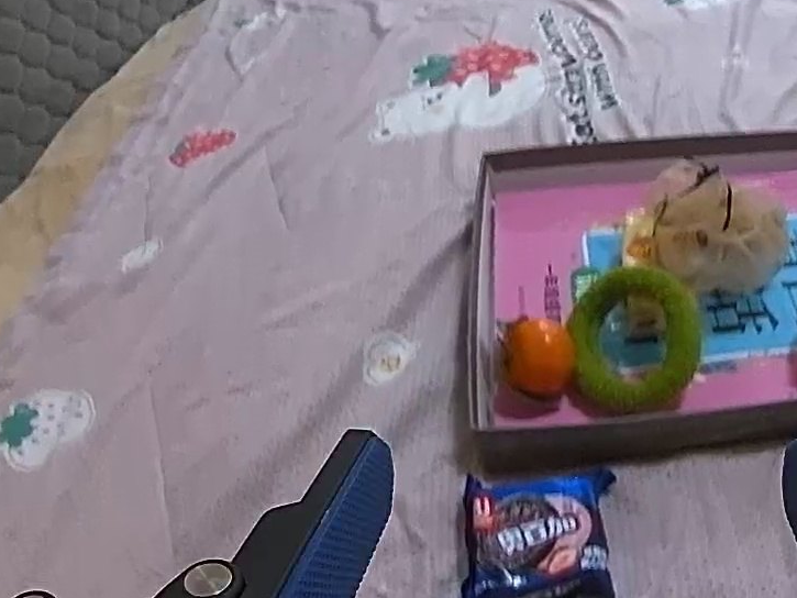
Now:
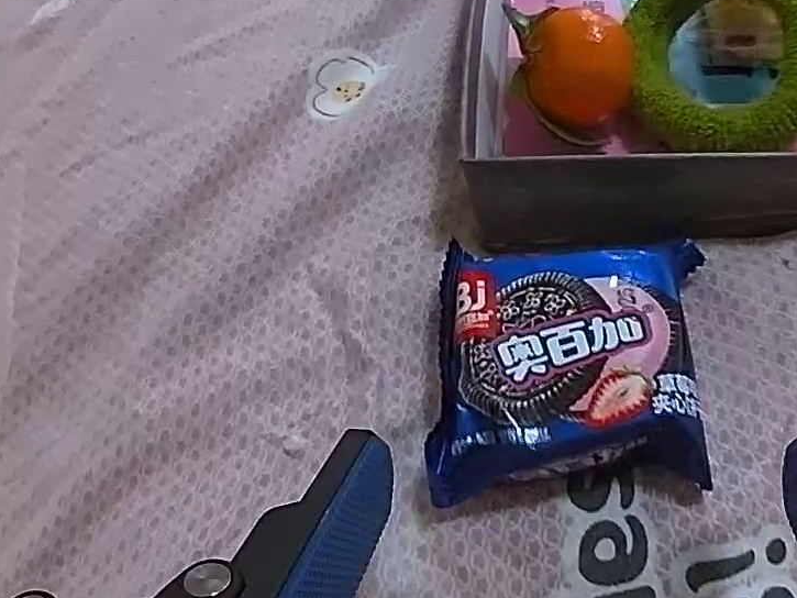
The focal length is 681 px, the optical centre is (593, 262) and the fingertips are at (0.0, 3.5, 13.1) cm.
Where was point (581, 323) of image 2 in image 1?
[542, 521]
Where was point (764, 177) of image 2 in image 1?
[654, 427]
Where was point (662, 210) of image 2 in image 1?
[592, 448]
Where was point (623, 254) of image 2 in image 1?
[566, 480]
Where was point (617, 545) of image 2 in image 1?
out of view
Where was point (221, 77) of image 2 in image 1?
[298, 345]
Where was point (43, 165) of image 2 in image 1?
[167, 399]
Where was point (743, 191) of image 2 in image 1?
[642, 435]
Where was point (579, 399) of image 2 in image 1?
[542, 561]
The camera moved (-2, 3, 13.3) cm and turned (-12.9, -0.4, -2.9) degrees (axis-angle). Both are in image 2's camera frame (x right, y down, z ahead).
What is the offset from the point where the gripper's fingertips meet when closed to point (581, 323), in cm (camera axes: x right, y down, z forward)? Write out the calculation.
Match in image 1: (542, 521)
Lens distortion: small
With the camera's turn undone = (542, 521) rotated by (12.9, 0.4, 2.9) degrees = (541, 354)
Disparity in x = 541 − 581 = -40 px
Pixels from centre = 541 − 593 = -52 px
Depth = (focal length × move right − pixels from centre × move ahead) / disparity = (681 × (-2) − (-52) × 13.3) / (-40) = (-1362 − (-691.6)) / (-40) = -670.4 / (-40) = 16.8 cm
Right of the camera = (x − centre x) × depth / focal length = (581 − 593) × 16.8 / 681 = -0.3 cm
Down from the camera = (y − centre y) × depth / focal length = (323 − 262) × 16.8 / 681 = 1.5 cm
From the fingertips = (right, down, depth) − fingertips = (-0.3, 1.5, 16.8) − (0.0, 3.5, 13.1) = (-0.3, -2.0, 3.7) cm
Between the fingers? no
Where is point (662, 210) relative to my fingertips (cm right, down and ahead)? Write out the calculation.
Match in image 1: (592, 448)
Lens distortion: too large to triangulate
Depth by eye ≈ 18.9 cm
Right of the camera = (x − centre x) × depth / focal length = (662 − 593) × 18.9 / 681 = 1.9 cm
Down from the camera = (y − centre y) × depth / focal length = (210 − 262) × 18.9 / 681 = -1.4 cm
From the fingertips = (right, down, depth) − fingertips = (1.9, -1.4, 18.9) − (0.0, 3.5, 13.1) = (1.9, -4.9, 5.8) cm
Between the fingers? no
